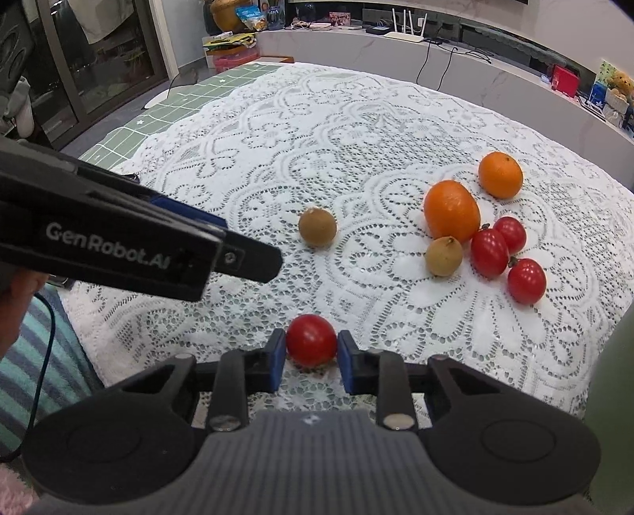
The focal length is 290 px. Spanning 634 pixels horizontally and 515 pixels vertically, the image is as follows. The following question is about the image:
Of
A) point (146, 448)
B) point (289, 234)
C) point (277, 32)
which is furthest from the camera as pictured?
point (277, 32)

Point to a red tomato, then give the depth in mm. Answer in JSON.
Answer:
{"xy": [311, 339], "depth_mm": 141}

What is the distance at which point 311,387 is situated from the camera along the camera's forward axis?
0.158 m

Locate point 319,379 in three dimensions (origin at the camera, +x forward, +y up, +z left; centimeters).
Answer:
(16.0, -6.4, -0.4)

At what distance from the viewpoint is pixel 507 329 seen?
16.5 centimetres

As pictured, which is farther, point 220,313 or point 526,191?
point 526,191

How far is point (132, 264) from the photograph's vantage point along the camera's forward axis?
6.5cm

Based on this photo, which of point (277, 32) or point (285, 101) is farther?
point (277, 32)

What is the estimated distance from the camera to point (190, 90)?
0.489 metres

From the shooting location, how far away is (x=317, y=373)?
162mm

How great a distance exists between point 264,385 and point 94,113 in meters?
2.703

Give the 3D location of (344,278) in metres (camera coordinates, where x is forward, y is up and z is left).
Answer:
(0.199, -0.008, -0.021)

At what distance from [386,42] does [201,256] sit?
5.308 ft

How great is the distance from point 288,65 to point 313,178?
427mm

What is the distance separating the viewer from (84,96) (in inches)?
63.89

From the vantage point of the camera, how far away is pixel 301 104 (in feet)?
1.226

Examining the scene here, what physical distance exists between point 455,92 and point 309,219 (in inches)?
56.45

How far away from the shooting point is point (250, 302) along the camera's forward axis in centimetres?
19.3
